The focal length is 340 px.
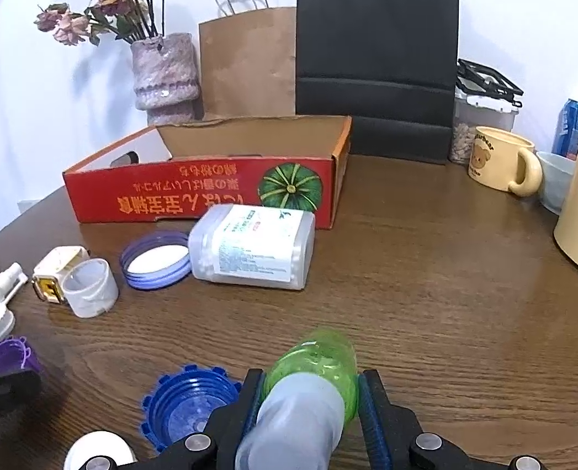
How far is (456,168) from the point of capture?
491 mm

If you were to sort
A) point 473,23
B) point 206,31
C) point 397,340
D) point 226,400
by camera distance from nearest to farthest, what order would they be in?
point 226,400 → point 397,340 → point 473,23 → point 206,31

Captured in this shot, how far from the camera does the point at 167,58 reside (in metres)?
0.551

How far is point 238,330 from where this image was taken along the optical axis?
8.25 inches

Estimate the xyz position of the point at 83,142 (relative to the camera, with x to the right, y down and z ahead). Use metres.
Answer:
(-0.594, -0.290, 0.831)

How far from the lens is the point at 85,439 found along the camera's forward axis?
12.4 centimetres

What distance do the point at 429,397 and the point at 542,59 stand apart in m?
0.655

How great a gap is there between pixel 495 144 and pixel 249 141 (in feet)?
1.196

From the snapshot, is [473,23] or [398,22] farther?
[473,23]

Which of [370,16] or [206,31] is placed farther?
[206,31]

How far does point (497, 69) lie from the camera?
1.618 ft

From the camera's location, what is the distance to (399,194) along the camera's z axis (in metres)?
0.391

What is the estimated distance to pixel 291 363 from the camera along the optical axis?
0.102m

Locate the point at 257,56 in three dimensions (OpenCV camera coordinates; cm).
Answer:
(-6.1, -32.6, 55.5)

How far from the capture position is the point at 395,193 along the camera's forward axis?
39.4 centimetres

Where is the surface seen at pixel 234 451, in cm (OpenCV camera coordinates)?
(-1.4, 4.9, 6.6)

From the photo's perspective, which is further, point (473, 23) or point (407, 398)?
point (473, 23)

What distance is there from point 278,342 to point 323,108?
0.432 meters

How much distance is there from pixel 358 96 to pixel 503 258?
13.63 inches

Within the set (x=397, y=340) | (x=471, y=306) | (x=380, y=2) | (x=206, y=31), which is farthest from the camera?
(x=206, y=31)

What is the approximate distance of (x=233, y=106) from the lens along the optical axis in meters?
0.613

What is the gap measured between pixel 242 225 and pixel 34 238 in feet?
1.103

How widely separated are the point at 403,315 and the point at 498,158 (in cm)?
32.9
